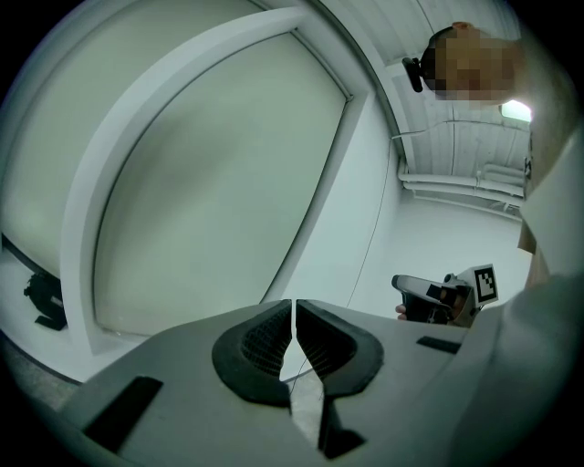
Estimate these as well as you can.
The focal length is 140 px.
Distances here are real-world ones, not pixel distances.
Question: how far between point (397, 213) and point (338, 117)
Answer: about 1.568 metres

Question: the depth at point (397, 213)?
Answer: about 1.734 metres

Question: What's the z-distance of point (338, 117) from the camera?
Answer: about 0.901 metres

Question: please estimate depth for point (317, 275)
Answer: about 0.760 metres

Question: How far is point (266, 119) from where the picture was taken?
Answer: about 0.583 metres

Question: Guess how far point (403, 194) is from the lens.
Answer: about 1.747 metres

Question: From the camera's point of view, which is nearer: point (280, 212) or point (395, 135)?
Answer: point (280, 212)

